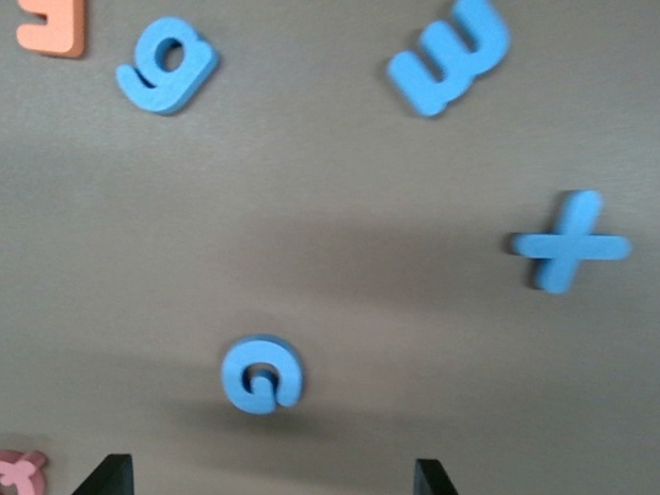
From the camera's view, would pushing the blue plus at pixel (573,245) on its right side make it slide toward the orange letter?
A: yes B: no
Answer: A: yes
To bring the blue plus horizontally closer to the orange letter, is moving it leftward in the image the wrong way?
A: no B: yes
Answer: A: no
